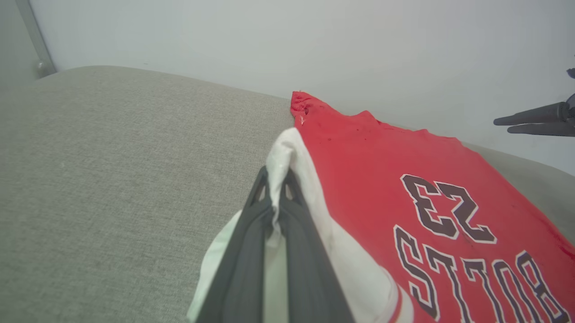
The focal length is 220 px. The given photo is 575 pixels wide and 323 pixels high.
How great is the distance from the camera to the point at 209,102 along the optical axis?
0.327 metres

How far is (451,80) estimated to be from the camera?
52.8 centimetres

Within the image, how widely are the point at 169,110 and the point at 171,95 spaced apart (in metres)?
0.050

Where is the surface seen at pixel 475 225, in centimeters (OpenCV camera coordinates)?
(20.6, 7.8, 23.3)

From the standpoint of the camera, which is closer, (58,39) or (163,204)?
(163,204)

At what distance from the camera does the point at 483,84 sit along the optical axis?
0.528 meters

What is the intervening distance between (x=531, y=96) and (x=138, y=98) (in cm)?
87.4

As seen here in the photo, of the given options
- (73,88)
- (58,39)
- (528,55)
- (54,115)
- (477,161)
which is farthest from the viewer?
(58,39)

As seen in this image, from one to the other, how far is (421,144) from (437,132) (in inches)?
13.08

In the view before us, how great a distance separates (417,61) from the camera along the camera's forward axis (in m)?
0.510

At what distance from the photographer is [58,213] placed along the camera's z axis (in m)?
0.156

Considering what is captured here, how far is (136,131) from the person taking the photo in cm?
24.0

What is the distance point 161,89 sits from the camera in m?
0.335

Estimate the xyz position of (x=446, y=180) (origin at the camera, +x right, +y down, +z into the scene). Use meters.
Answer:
(0.212, 0.035, 0.287)

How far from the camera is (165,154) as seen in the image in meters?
0.221

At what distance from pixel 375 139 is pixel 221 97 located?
0.810 ft

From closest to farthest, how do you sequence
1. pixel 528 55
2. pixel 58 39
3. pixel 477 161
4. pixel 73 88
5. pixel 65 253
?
1. pixel 65 253
2. pixel 73 88
3. pixel 477 161
4. pixel 528 55
5. pixel 58 39

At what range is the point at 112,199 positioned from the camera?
0.173 meters

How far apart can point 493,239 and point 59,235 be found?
0.386 metres

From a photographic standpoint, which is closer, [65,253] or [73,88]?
[65,253]

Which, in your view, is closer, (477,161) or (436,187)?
(436,187)

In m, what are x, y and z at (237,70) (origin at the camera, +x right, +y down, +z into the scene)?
(-0.124, -0.213, 0.557)

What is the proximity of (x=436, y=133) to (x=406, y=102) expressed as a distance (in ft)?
0.477
